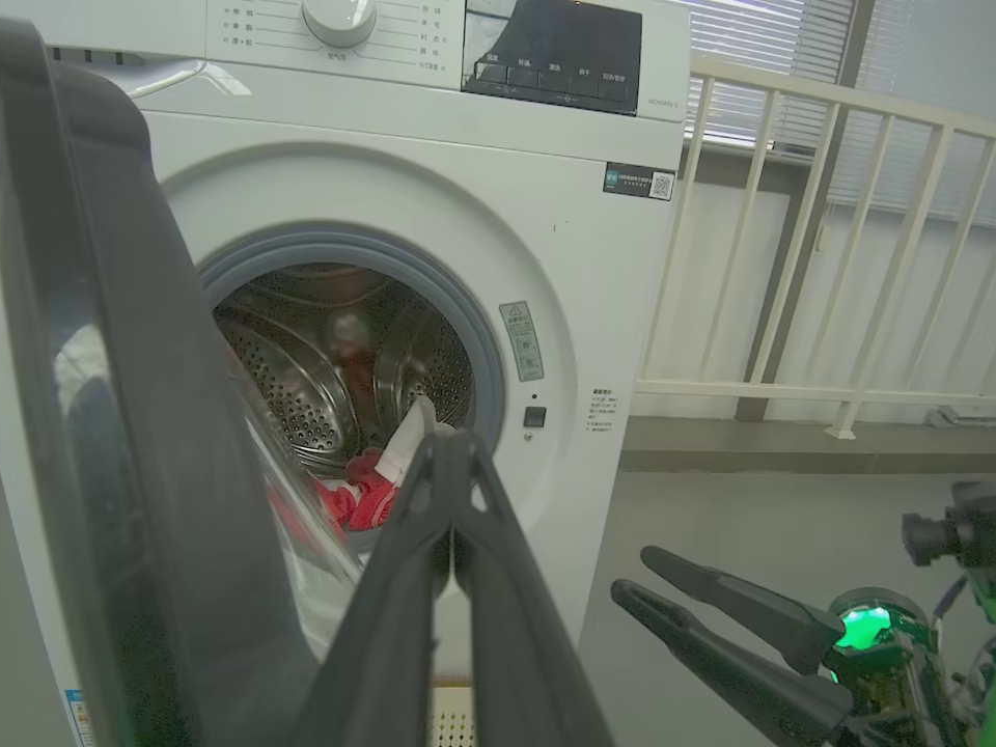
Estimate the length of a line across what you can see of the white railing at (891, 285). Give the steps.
True size ≈ 83.5 cm
Edge pixels: (866, 402), (931, 106)
Size in pixels = √((931 - 866)² + (402 - 106)²) = 303 px
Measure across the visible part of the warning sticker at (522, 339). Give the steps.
True size ≈ 7.9 cm
Edge pixels: (512, 302), (534, 379)
Size in pixels = √((534 - 512)² + (379 - 302)²) = 80 px
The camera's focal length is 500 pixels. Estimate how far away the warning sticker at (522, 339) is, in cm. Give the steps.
Depth = focal length × true size / size in pixels = 500 × 7.9 / 80 = 49.4 cm
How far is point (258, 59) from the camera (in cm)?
36.2
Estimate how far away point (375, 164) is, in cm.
40.9
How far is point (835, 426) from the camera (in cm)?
161.6
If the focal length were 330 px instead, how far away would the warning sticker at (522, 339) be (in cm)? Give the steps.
Depth = focal length × true size / size in pixels = 330 × 7.9 / 80 = 32.6 cm
